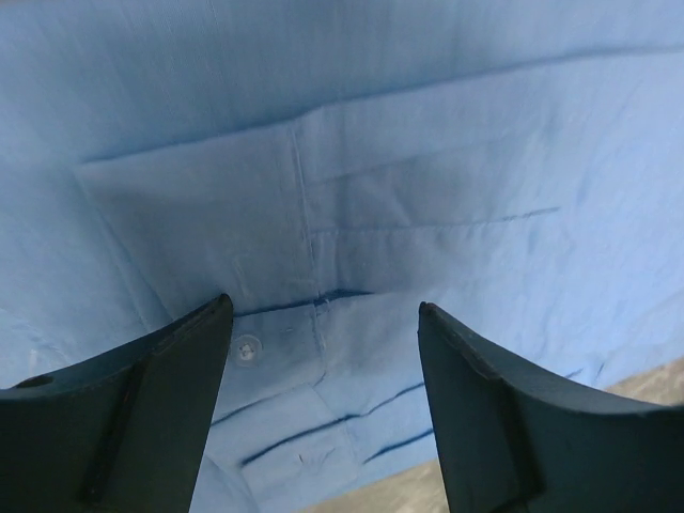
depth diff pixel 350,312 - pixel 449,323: 1.8 in
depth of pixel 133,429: 3.2 in
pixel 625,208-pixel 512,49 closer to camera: pixel 512,49
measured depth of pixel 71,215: 4.6 in
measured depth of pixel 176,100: 4.4 in
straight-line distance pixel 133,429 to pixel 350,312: 3.8 in
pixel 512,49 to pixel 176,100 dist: 4.2 in
